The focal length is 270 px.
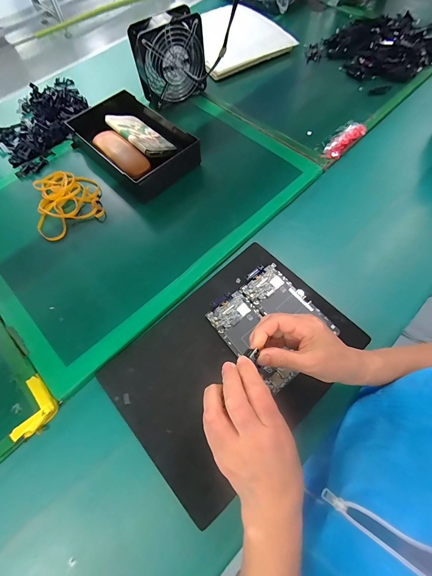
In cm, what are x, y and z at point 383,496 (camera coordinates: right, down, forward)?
(14.8, 18.5, 23.7)

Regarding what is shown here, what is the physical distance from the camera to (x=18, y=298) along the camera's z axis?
45.2 centimetres

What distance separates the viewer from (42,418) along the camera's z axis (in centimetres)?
37.2

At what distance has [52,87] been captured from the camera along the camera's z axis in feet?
2.351

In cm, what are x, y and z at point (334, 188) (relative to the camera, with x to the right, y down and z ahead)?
(24.5, -20.5, 55.6)

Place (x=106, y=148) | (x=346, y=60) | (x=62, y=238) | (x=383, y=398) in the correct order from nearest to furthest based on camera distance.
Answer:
(x=383, y=398) → (x=62, y=238) → (x=106, y=148) → (x=346, y=60)

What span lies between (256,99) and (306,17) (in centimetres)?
46.5

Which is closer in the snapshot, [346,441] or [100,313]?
[346,441]

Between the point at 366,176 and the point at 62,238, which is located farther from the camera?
the point at 366,176

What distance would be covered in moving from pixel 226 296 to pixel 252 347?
17.4cm

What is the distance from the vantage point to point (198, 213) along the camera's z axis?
534 mm

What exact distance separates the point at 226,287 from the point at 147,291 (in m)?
0.137

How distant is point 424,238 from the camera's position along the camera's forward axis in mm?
548

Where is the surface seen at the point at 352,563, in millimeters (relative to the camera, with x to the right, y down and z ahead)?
(107, 216, 211)

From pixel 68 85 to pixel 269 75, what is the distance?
54.1 centimetres

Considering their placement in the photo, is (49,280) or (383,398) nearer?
(383,398)

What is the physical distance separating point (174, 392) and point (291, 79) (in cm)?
81.8

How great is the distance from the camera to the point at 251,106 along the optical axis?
66.3cm

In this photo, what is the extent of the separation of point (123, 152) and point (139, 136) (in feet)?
0.156

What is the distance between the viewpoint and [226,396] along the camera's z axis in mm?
217

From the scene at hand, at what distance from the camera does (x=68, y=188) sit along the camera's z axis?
54.5 centimetres

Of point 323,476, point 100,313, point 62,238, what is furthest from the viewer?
point 62,238

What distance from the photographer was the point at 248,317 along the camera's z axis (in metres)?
0.429
